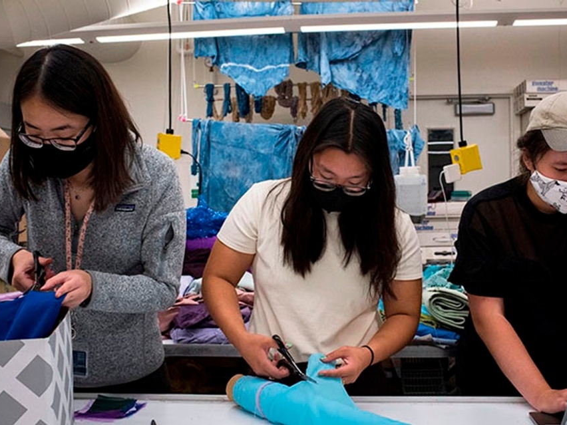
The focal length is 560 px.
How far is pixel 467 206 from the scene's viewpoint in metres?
1.42

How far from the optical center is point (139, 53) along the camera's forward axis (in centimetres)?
586

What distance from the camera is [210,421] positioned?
1.13 metres

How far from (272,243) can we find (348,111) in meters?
0.38

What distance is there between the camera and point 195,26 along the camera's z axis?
392cm

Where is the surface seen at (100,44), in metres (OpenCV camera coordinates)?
(-1.75, -1.60, 5.31)

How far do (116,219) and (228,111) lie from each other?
331 centimetres

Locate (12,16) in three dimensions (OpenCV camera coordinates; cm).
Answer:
(-169, -122, 347)

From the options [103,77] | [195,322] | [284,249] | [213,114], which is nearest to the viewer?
[103,77]

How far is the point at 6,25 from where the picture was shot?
3.52 metres

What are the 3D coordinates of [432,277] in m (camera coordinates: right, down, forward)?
(0.72, 0.32, 2.71)

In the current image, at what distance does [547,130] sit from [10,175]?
48.7 inches

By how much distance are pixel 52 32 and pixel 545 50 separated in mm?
4452

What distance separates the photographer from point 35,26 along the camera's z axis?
352cm

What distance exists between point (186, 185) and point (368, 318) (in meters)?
4.47

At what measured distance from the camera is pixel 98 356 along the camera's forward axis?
132cm

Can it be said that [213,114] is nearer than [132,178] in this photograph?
No

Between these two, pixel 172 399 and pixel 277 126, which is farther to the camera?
pixel 277 126

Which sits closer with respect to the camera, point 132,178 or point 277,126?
point 132,178

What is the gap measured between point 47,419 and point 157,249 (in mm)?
470

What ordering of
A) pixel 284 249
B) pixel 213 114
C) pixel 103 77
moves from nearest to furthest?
1. pixel 103 77
2. pixel 284 249
3. pixel 213 114

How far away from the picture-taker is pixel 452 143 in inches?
218

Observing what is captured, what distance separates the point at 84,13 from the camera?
349 cm
